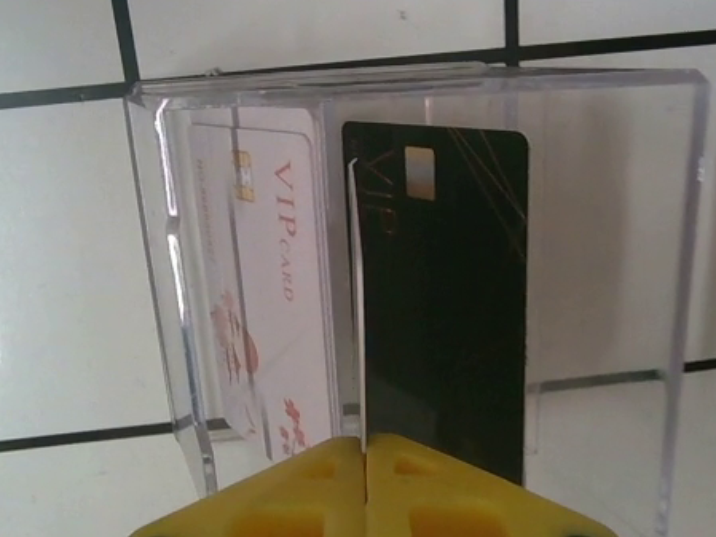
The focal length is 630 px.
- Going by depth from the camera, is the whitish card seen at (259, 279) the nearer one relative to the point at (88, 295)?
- Yep.
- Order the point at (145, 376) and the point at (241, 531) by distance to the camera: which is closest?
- The point at (241, 531) is closest.
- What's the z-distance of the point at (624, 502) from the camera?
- Around 215 millimetres.
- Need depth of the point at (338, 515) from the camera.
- Roughly 69 millimetres.
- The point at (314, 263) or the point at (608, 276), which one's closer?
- the point at (314, 263)
